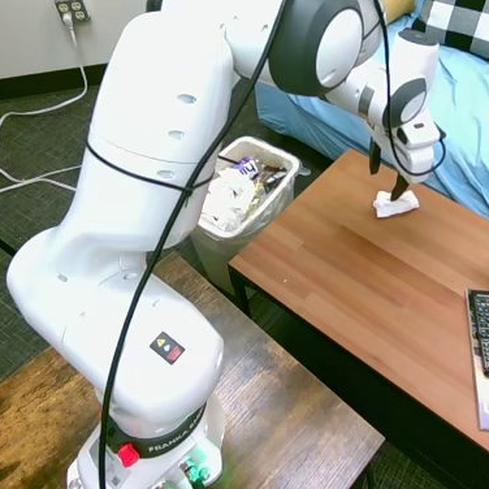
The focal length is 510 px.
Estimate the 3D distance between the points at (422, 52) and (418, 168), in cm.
21.1
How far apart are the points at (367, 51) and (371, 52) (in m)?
0.010
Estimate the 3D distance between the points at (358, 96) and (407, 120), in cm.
9.1
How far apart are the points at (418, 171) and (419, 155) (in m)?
0.032
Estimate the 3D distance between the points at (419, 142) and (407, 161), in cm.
5.5
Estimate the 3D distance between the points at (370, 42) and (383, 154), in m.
0.494
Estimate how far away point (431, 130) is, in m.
0.908
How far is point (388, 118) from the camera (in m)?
0.811
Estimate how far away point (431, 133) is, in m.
0.905
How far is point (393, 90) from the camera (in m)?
0.794
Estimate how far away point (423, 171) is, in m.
0.931
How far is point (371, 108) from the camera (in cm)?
81.5
